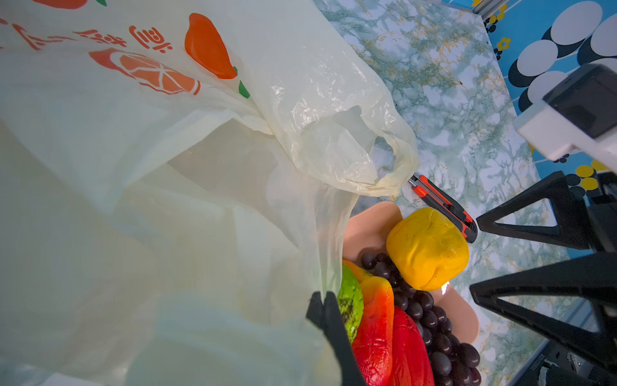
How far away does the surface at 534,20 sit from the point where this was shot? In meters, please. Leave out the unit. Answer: 0.543
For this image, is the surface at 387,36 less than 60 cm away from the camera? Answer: Yes
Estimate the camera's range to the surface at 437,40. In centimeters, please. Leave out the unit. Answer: 47.9
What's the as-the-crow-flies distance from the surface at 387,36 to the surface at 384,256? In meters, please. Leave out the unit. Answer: 0.376
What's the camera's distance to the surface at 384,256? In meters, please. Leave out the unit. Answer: 0.268
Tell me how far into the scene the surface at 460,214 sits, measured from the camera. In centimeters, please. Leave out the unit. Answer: 36.8
